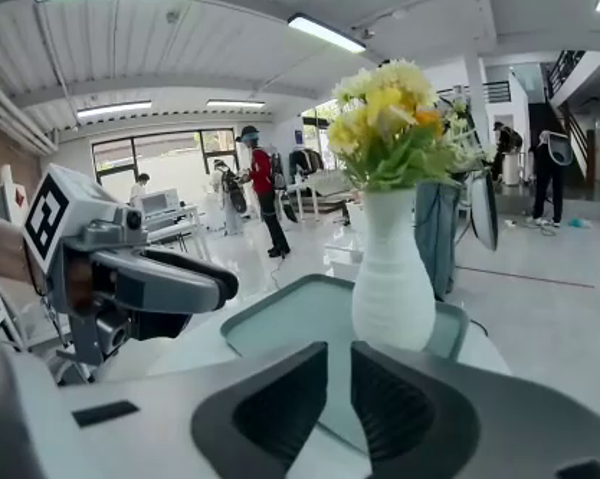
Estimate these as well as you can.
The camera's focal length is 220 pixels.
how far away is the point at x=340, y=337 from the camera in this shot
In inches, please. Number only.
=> 11.6
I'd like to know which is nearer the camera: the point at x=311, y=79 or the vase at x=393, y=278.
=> vase at x=393, y=278
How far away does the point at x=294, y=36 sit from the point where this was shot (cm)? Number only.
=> 228.7
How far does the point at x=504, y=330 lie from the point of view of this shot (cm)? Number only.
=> 82.6
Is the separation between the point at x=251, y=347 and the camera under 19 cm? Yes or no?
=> no
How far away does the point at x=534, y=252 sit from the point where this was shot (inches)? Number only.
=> 52.5
